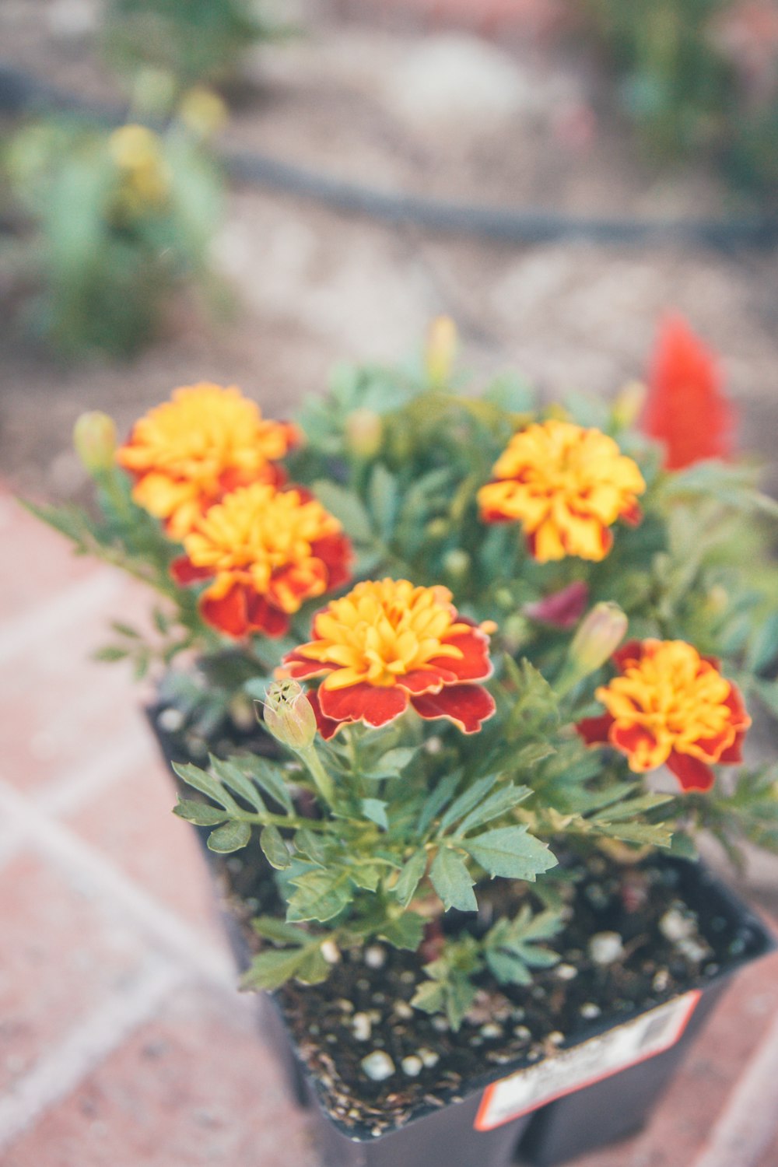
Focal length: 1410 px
How long is the orange and yellow marigold flower at pixel (x=394, y=658) from one end to the other? Report lengths in centimeters. Return JSON. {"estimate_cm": 4.3}
